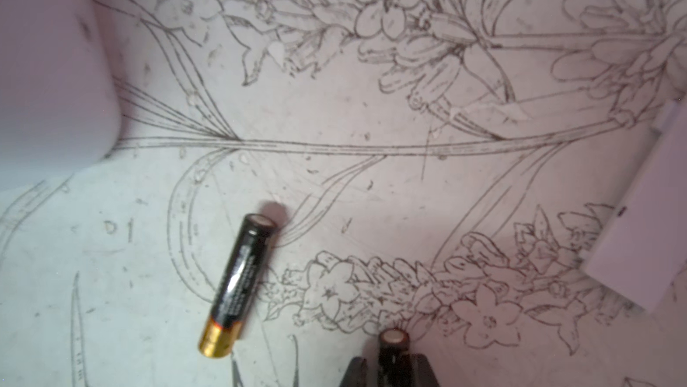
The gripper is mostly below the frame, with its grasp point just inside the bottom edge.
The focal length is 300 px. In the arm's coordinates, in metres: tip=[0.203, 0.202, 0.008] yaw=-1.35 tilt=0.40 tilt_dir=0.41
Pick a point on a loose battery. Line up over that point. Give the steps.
Loose battery: at (240, 286)
Where the gripper would land: (388, 375)
Gap right in the picture ≈ -0.045 m
Gap up in the picture ≈ 0.029 m
Picture right, in the arm's axes = (cos(yaw), sin(yaw)) = (cos(-1.35), sin(-1.35)) = (0.219, -0.976)
Picture up, in the arm's axes = (-sin(yaw), cos(yaw)) = (0.976, 0.219)
Move = gap right × picture right + gap up × picture up = -0.045 × (0.219, -0.976) + 0.029 × (0.976, 0.219) = (0.018, 0.050) m
New position = tip + move = (0.203, 0.202) + (0.018, 0.050) = (0.221, 0.252) m
Distance to move = √(0.018² + 0.050²) = 0.053 m
Lined up before moving (within 0.02 m)? 0.053 ≥ 0.02, so no
